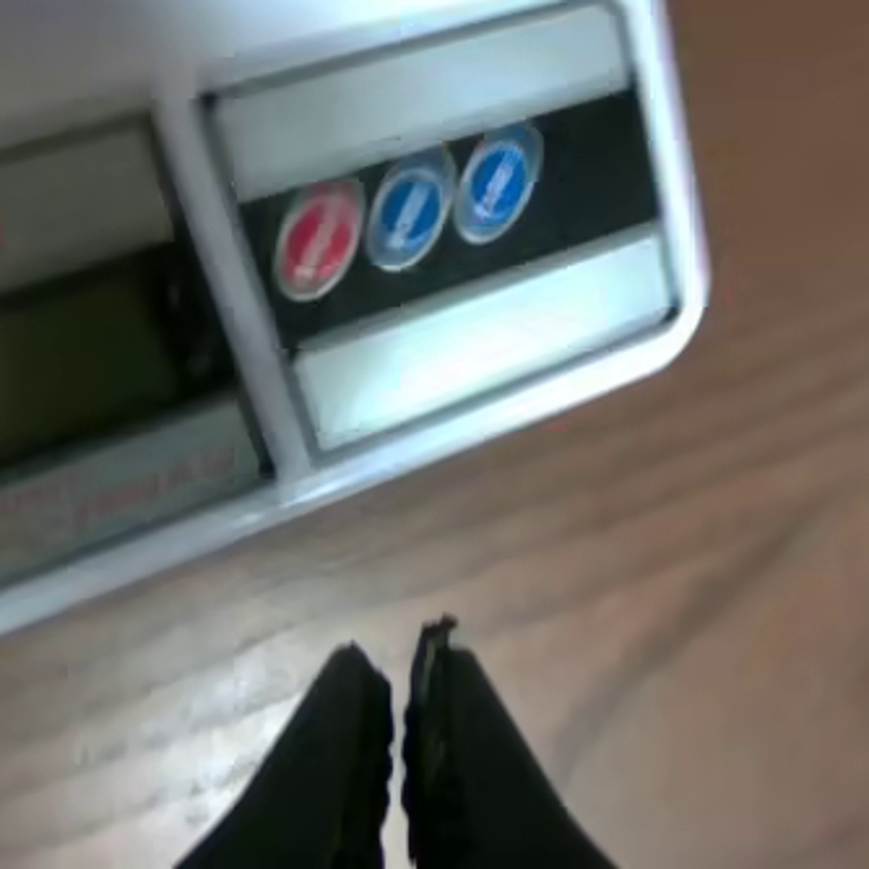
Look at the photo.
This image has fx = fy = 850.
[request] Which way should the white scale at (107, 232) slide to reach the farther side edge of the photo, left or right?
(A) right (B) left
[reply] (A) right
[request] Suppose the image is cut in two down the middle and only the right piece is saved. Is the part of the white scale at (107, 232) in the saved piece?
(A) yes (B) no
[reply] (B) no
